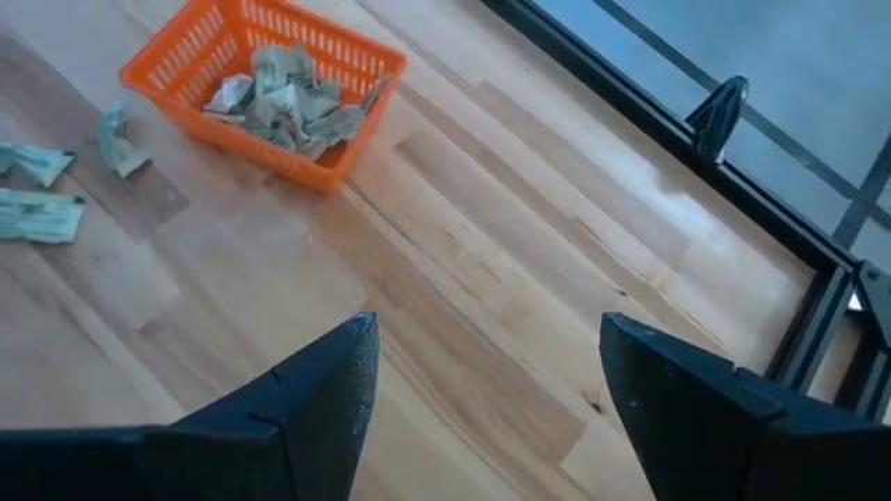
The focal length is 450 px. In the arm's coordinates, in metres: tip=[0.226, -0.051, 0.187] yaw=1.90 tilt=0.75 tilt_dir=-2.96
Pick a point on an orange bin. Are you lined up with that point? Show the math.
Orange bin: pixel (199, 49)
Going straight down, the gripper lands at: (425, 393)
Error right in the picture ≈ -0.172 m
Error up in the picture ≈ 0.229 m
Picture right, in the arm's axes = (cos(yaw), sin(yaw)) = (cos(1.90), sin(1.90)) = (-0.323, 0.946)
Picture up, in the arm's axes = (-sin(yaw), cos(yaw)) = (-0.946, -0.323)
Move = error right * picture right + error up * picture up = -0.172 * (-0.323, 0.946) + 0.229 * (-0.946, -0.323) = (-0.161, -0.237) m
Goal = tip + move = (0.226, -0.051) + (-0.161, -0.237) = (0.065, -0.288) m
Length of the move = sqrt((-0.161)^2 + (-0.237)^2) = 0.287 m
Lined up (within 0.02 m)? 0.287 >= 0.02, so no
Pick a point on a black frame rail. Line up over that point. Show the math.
Black frame rail: pixel (849, 279)
Going straight down, the gripper lands at: (425, 393)
Error right in the picture ≈ 0.344 m
Error up in the picture ≈ 0.094 m
Picture right, in the arm's axes = (cos(yaw), sin(yaw)) = (cos(1.90), sin(1.90)) = (-0.323, 0.946)
Picture up, in the arm's axes = (-sin(yaw), cos(yaw)) = (-0.946, -0.323)
Move = error right * picture right + error up * picture up = 0.344 * (-0.323, 0.946) + 0.094 * (-0.946, -0.323) = (-0.200, 0.295) m
Goal = tip + move = (0.226, -0.051) + (-0.200, 0.295) = (0.026, 0.244) m
Length of the move = sqrt((-0.200)^2 + 0.295^2) = 0.356 m
Lined up to begin with (within 0.02 m)? 0.356 >= 0.02, so no
